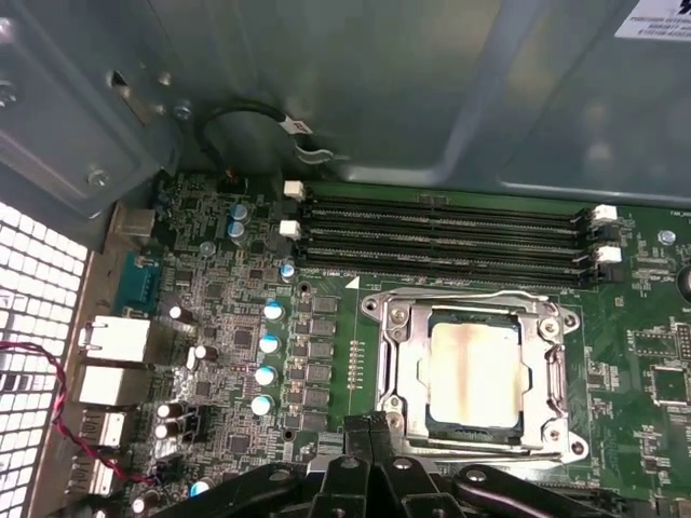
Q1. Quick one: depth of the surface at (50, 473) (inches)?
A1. Roughly 6.1 inches.

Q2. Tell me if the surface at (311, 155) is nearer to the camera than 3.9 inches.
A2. no

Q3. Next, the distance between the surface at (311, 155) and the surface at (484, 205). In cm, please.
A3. roughly 9.0 centimetres

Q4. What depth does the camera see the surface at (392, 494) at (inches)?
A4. About 3.8 inches from the camera.

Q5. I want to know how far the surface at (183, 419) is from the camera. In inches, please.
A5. I'd estimate 7.1 inches.

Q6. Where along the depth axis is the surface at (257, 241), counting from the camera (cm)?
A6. Looks like 21.1 centimetres.

